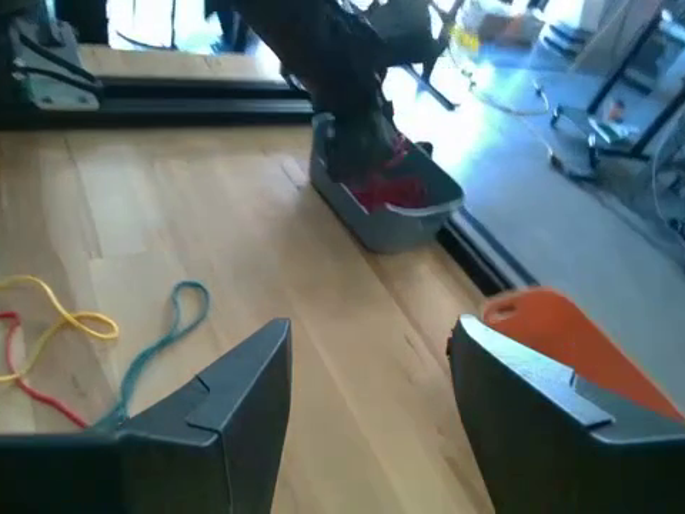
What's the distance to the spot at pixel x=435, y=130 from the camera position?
About 2.78 meters
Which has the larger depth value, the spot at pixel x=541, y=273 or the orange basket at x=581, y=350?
The spot at pixel x=541, y=273
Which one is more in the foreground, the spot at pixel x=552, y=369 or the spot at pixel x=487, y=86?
The spot at pixel x=552, y=369
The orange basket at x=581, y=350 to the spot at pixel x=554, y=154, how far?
About 2.95 meters
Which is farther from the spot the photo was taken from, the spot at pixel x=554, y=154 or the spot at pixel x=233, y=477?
The spot at pixel x=554, y=154
